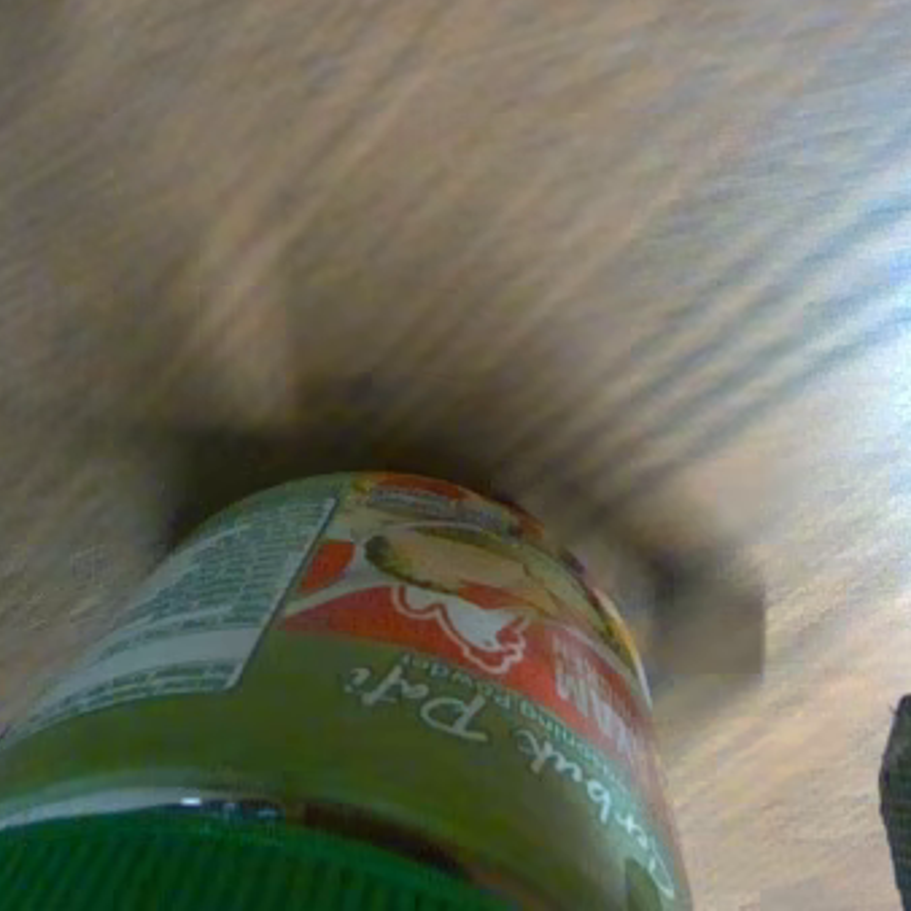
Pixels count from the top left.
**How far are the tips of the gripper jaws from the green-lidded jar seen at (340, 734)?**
I estimate 4 cm.

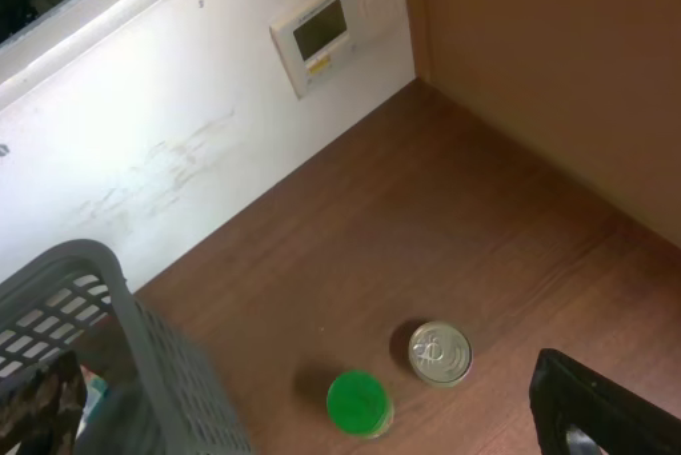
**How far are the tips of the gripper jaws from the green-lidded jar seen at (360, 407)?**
I estimate 42 cm.

